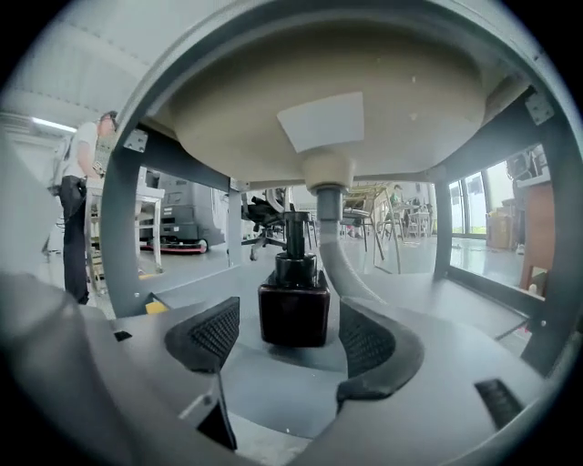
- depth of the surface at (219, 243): 1585 millimetres
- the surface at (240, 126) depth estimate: 132 millimetres
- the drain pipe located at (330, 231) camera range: 193 millimetres
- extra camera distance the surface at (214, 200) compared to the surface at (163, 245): 465 millimetres
